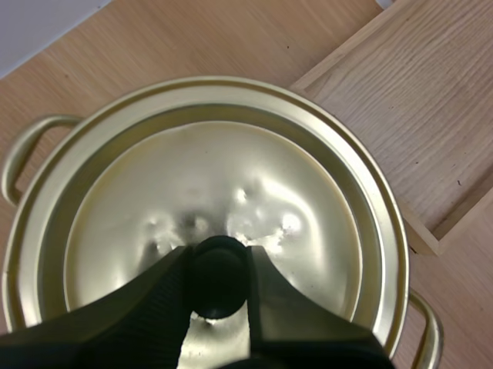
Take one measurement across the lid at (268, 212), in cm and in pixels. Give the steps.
Actual size ~ 16.0 cm
Edges: (24, 195), (401, 222)
Size in pixels = sqrt((401 - 24)**2 + (222 - 195)**2) = 378 px
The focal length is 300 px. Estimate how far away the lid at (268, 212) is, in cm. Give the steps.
Depth = focal length * actual size / size in pixels = 300 * 16.0 / 378 = 12.7 cm
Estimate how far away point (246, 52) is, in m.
0.237
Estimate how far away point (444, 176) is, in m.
0.232
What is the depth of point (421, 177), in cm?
23.0
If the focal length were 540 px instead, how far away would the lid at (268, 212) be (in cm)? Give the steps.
Depth = focal length * actual size / size in pixels = 540 * 16.0 / 378 = 22.9 cm
